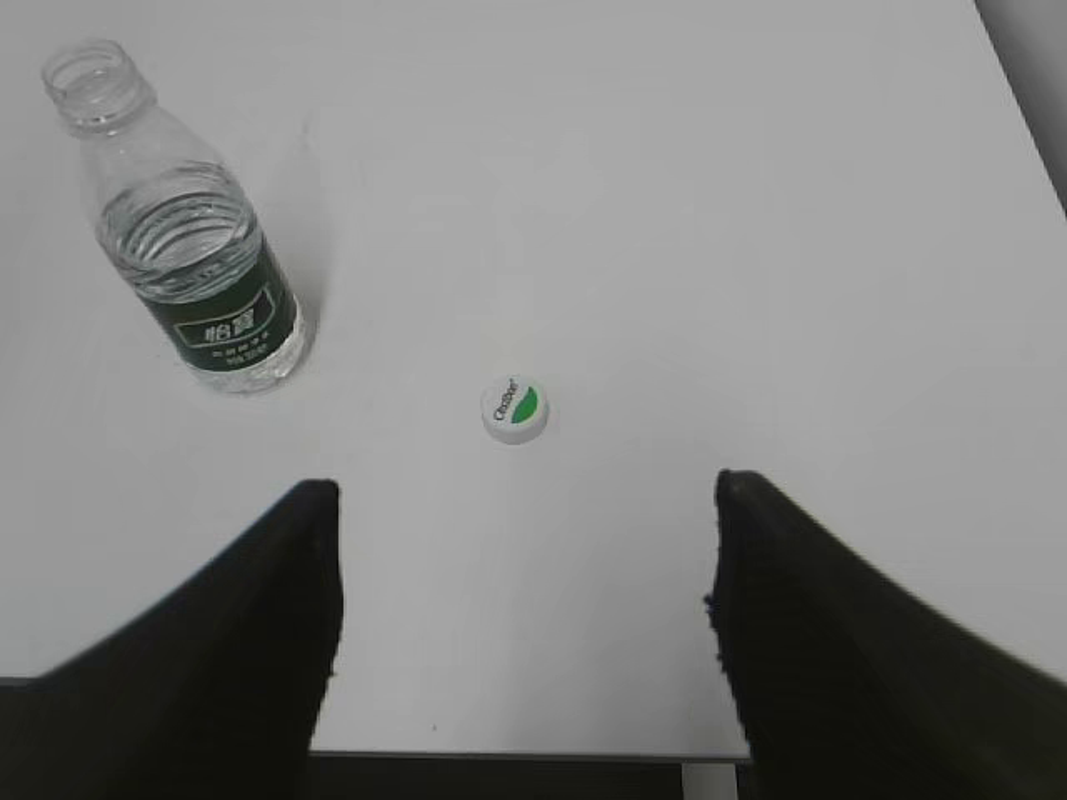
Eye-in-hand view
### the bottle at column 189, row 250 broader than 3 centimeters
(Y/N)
Y

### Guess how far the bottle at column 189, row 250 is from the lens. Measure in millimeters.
319 millimeters

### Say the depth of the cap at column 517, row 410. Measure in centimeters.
37.1 centimeters

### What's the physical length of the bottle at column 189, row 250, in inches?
6.7 inches

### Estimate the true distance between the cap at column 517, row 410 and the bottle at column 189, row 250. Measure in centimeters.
15.1 centimeters

